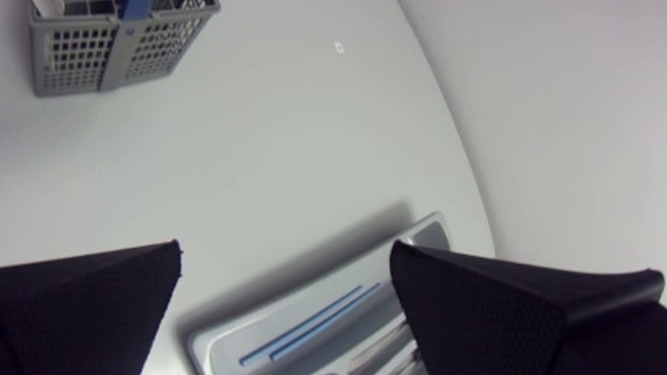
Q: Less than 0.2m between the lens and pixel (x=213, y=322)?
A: no
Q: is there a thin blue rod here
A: yes
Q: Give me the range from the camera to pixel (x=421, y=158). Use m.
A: 0.594m
